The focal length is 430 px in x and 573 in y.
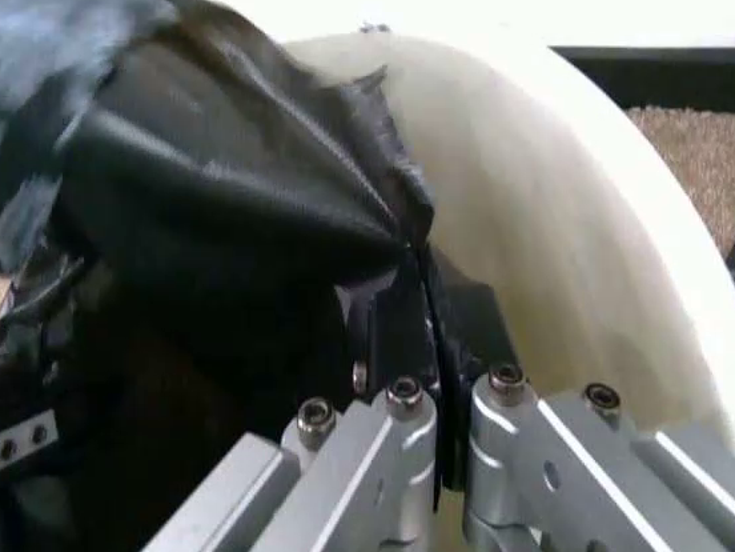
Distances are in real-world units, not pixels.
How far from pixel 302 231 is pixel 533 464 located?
0.252ft

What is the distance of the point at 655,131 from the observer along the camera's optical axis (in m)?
0.394

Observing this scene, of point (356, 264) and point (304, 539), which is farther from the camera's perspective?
point (356, 264)

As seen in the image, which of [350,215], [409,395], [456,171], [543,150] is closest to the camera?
[409,395]

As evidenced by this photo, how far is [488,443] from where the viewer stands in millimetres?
89

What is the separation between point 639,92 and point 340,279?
39.2 cm

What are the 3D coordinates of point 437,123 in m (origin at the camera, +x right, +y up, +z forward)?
(0.031, 0.051, 0.191)

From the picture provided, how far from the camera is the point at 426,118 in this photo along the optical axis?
0.193m

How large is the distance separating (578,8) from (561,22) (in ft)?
0.057

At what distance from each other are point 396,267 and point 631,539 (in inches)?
3.06

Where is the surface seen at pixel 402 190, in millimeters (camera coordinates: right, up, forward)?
(10, 19, 128)

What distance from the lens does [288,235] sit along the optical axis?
5.02 inches

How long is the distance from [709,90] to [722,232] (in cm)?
9.7

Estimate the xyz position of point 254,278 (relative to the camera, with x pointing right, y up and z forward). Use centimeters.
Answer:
(-3.5, 0.0, 13.7)

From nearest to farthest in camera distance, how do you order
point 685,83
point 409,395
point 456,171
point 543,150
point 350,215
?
point 409,395 < point 350,215 < point 543,150 < point 456,171 < point 685,83

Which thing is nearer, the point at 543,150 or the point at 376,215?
the point at 376,215

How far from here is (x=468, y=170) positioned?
19.6cm

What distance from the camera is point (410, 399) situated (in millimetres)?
88

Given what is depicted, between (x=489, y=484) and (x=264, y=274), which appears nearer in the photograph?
(x=489, y=484)

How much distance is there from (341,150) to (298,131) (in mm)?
14

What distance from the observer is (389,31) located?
18.4cm

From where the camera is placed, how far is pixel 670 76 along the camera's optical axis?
373 millimetres

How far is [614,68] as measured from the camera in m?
0.385
